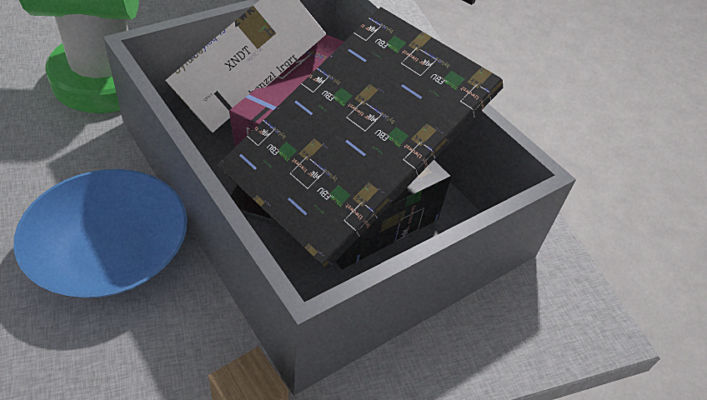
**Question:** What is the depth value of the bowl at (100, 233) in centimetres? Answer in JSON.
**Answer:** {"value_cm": 63.3}

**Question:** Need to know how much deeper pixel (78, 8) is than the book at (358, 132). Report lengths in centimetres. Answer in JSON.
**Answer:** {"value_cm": 9.9}

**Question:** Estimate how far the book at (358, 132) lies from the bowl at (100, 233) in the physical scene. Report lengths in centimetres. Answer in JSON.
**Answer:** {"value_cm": 28.4}

